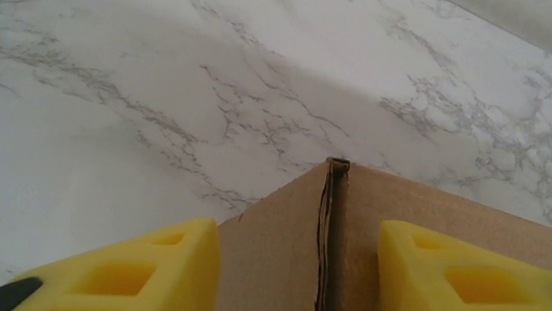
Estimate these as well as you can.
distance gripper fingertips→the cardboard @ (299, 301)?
about 16 mm

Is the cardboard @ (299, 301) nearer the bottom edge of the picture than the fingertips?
yes

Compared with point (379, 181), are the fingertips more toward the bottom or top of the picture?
bottom

